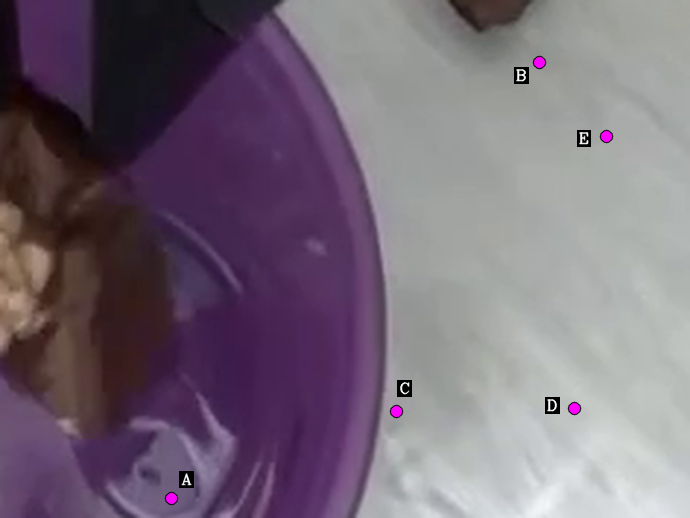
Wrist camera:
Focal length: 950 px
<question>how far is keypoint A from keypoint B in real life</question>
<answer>roughly 5.6 in</answer>
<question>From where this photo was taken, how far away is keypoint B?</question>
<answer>roughly 10.1 in</answer>
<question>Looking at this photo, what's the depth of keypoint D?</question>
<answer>roughly 9.4 in</answer>
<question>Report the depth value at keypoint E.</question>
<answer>roughly 9.9 in</answer>
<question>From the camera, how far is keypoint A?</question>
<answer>roughly 8.1 in</answer>
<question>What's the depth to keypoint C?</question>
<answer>roughly 9.3 in</answer>
